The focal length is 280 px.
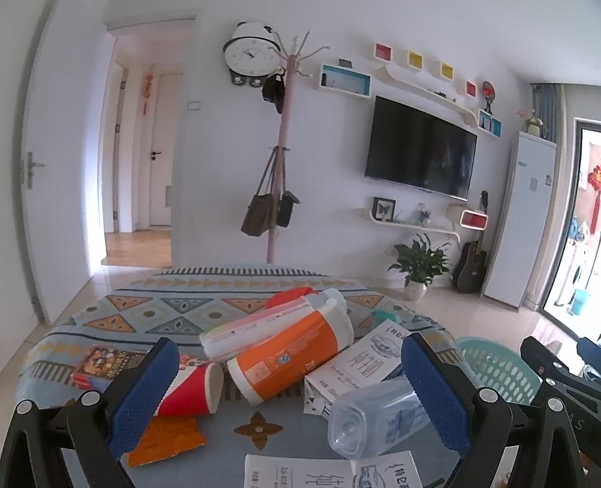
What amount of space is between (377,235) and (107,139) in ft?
9.70

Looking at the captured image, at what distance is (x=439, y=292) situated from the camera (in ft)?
7.58

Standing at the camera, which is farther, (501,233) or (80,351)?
(501,233)

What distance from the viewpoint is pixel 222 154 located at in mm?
1695

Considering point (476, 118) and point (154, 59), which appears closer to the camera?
point (476, 118)

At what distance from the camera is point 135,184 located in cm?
279.0

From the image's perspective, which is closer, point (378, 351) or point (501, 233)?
point (378, 351)

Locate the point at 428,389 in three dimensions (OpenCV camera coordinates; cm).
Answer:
(4.5, 4.9, 7.7)

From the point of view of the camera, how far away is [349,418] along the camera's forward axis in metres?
0.17

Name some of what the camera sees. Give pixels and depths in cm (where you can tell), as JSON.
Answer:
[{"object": "coat stand", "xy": [278, 189], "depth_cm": 162.8}, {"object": "orange canister", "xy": [291, 360], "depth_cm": 22.3}, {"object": "clear plastic bottle", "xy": [374, 416]}, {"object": "small colourful box", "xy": [105, 364], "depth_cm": 21.4}, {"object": "orange wrapper", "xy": [166, 440], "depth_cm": 16.8}, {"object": "patterned cloth", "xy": [184, 306], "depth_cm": 37.9}]

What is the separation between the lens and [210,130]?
163.3cm

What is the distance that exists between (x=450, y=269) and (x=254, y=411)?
2.62 metres

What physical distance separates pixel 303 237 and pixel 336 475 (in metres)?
1.86

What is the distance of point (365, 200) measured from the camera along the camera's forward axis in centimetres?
199.7

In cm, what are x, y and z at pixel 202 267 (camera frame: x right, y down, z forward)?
(-18.5, 4.3, 49.7)

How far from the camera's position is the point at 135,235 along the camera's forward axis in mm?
2792

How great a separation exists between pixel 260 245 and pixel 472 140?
200.5 centimetres

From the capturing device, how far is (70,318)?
28.4cm
